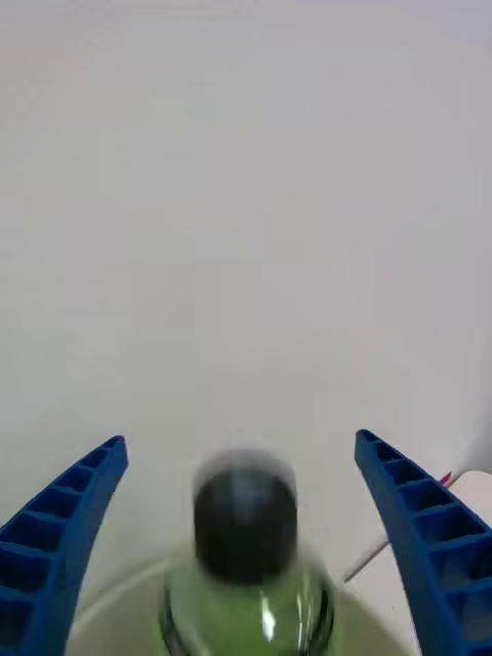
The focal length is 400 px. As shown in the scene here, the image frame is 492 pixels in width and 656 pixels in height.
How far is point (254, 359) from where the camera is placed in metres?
0.272

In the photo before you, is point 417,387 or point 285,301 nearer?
point 285,301

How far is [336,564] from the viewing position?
0.425m

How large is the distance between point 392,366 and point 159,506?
0.231 m

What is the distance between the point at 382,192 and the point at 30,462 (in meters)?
0.293

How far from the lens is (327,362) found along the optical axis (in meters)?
0.312

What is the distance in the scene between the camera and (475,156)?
349mm

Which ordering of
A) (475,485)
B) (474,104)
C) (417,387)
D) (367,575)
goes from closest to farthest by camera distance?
1. (474,104)
2. (417,387)
3. (367,575)
4. (475,485)

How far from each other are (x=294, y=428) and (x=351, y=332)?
87 millimetres

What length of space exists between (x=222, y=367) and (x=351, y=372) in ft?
0.409

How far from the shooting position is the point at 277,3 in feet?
0.726

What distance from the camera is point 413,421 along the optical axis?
0.424 meters

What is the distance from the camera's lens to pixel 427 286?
1.182 ft

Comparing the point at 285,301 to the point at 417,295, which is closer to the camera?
the point at 285,301

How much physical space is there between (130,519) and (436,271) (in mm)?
318

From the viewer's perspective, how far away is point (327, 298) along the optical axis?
0.975ft

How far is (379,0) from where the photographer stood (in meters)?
0.257

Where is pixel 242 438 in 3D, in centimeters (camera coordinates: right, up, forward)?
(-0.1, -7.6, 28.3)

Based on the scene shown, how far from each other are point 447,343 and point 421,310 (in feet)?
0.239

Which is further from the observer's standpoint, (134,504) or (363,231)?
(363,231)

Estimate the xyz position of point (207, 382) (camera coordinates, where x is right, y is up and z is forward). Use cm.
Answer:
(-2.3, -3.4, 25.7)

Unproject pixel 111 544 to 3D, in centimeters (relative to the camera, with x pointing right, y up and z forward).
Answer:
(-8.1, -13.1, 24.3)

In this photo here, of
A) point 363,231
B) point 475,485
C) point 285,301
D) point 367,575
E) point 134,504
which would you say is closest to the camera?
point 134,504
